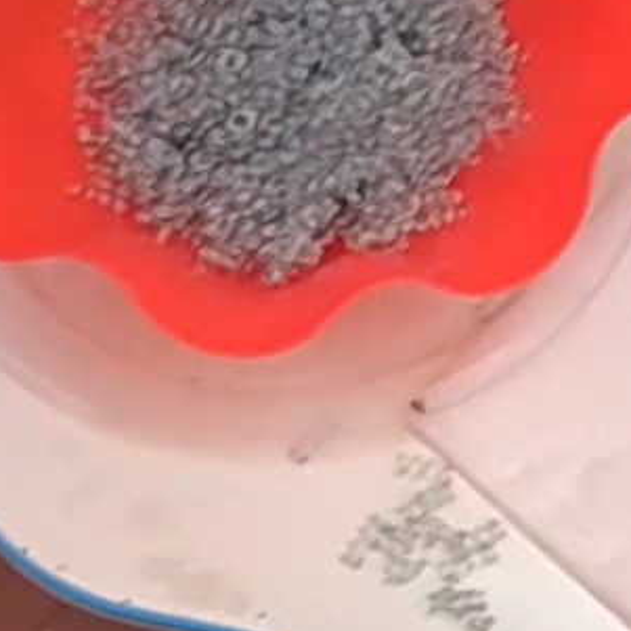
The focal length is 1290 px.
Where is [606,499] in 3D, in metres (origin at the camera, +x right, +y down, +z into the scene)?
(0.084, 0.053, 0.372)

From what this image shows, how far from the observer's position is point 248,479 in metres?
0.38

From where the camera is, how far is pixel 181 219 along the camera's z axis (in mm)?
384

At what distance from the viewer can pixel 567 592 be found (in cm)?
36.5

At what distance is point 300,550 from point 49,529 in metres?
0.07

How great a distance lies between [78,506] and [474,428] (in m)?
0.12

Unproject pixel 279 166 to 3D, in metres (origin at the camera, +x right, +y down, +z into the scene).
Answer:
(-0.010, -0.044, 0.378)

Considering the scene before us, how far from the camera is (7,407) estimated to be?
39.1cm

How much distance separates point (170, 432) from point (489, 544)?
0.325 ft

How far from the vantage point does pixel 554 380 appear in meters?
0.38

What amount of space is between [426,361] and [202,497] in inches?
3.05

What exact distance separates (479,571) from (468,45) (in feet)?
0.53

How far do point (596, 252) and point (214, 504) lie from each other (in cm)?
13.7

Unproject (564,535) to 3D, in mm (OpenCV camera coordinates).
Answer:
(71, 63, 370)

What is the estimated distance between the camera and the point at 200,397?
0.39 metres

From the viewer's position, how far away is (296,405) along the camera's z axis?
15.07 inches

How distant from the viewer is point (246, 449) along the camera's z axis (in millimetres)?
383

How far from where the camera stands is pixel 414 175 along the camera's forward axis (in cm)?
38.2
